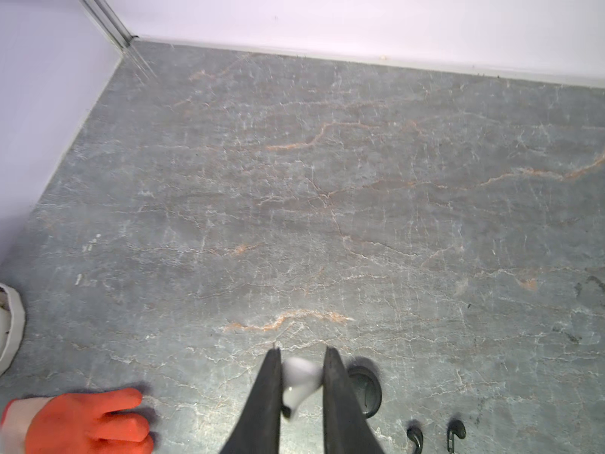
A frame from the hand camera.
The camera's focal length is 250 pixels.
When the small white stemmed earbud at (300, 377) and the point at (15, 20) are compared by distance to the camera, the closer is the small white stemmed earbud at (300, 377).
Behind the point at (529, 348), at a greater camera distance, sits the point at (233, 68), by 19.4 cm.
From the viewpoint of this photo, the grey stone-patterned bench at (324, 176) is 39.9 cm away.
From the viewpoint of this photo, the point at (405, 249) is 35.2 cm away.
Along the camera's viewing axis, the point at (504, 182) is 35.9 cm out.
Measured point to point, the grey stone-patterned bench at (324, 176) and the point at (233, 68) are 29.7 cm apart.
